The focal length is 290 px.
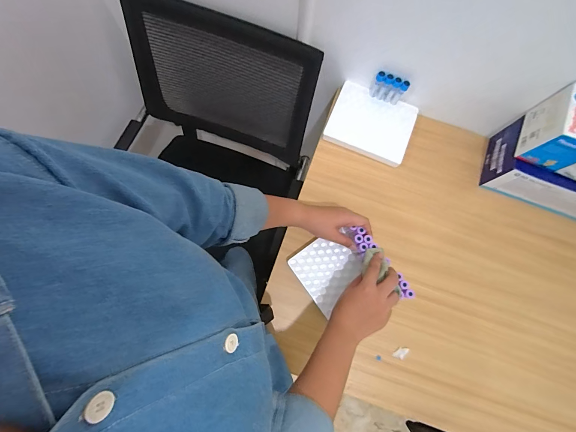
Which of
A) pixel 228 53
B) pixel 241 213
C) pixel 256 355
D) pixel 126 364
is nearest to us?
pixel 126 364

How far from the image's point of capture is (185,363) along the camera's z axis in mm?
208

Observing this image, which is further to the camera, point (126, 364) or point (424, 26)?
point (424, 26)

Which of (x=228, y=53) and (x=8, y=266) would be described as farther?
(x=228, y=53)

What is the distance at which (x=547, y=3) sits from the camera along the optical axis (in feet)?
1.400

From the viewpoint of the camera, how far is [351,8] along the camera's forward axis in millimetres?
504

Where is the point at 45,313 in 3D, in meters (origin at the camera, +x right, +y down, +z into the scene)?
(-0.137, 0.055, 0.161)

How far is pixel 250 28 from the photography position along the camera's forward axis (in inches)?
21.64

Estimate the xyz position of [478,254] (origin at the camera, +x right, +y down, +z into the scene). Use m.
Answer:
(0.383, 0.077, 0.573)

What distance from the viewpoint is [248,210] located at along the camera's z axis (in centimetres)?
41.3

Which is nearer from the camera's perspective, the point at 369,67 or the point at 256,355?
the point at 256,355

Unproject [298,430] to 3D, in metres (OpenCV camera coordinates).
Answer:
(0.012, 0.240, 0.319)

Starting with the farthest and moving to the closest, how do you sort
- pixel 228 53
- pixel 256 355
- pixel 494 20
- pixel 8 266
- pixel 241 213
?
pixel 228 53 > pixel 494 20 > pixel 241 213 > pixel 256 355 > pixel 8 266

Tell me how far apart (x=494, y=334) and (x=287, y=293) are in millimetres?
394

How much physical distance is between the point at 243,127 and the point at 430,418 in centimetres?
86.3

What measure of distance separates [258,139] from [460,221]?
618mm

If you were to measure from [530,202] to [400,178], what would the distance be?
27.1 cm

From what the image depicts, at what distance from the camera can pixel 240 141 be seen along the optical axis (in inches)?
37.31

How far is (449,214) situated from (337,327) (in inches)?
14.14

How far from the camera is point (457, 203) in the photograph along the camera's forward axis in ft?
1.961

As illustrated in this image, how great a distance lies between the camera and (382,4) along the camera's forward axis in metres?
0.491

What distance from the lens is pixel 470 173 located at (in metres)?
0.612

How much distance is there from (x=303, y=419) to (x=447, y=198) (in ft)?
1.635
